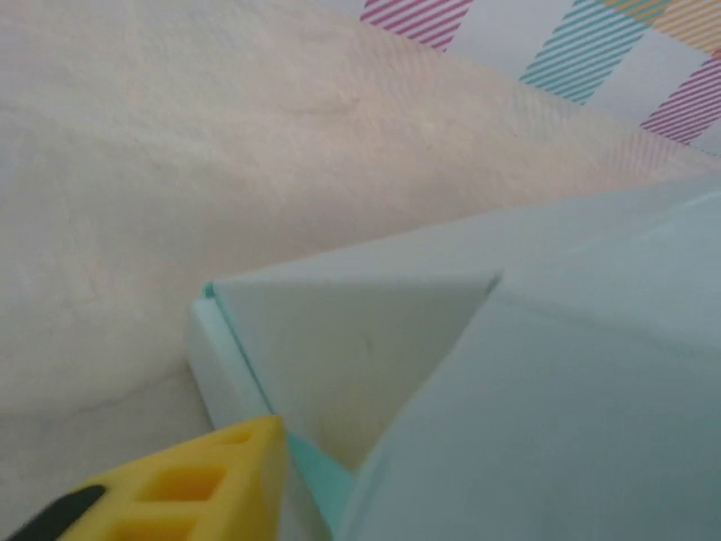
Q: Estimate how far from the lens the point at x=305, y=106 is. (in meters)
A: ~0.269 m
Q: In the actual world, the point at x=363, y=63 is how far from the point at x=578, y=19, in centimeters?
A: ~22.5 cm
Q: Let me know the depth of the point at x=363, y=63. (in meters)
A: ~0.325 m
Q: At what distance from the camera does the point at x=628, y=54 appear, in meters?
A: ~0.433 m
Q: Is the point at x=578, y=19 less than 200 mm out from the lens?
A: no
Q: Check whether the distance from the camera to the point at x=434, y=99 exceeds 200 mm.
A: yes
